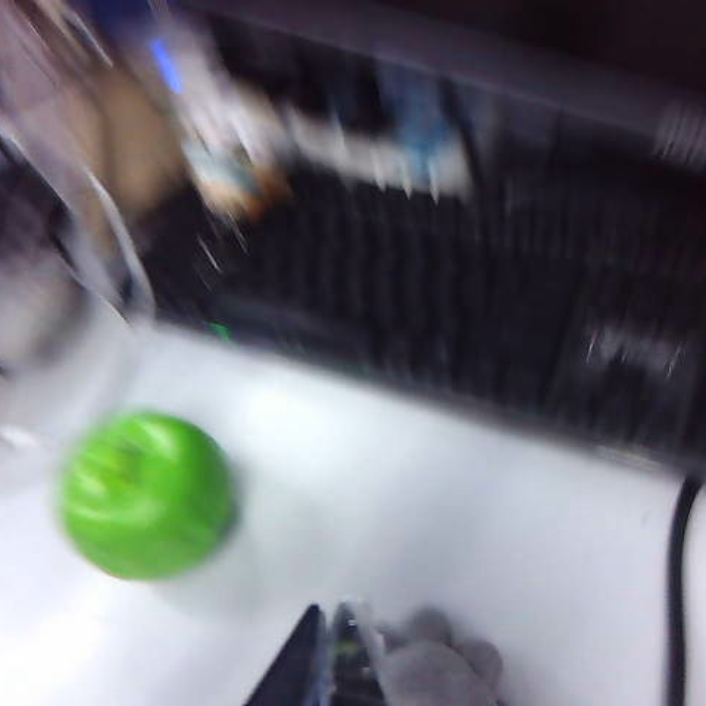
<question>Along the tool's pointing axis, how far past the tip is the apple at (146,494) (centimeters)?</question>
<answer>Looks like 16.4 cm.</answer>
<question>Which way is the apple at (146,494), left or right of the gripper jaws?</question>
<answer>Left, judging by the image.</answer>
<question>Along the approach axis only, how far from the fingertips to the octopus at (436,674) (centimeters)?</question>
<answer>Still 10.4 cm.</answer>
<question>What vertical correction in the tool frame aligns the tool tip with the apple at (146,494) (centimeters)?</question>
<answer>Move 13.6 cm down.</answer>
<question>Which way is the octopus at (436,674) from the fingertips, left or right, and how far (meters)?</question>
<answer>Probably 0.026 m right.</answer>
